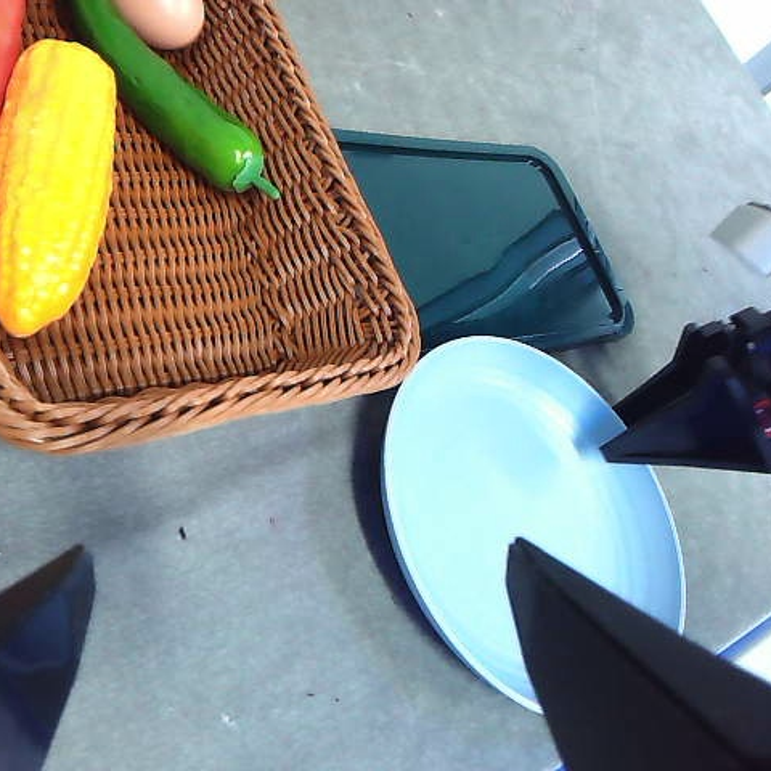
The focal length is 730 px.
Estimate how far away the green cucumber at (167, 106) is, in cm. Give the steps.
True size: about 3.1 cm
Endpoints: (148, 128), (190, 82)
Size in the image = sqrt((190 - 148)^2 + (128 - 82)^2) = 62 px
Depth = focal length * true size / size in the image = 730 * 3.1 / 62 = 36.5 cm
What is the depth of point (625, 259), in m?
0.581
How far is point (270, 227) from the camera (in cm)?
36.7
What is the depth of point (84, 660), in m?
0.266
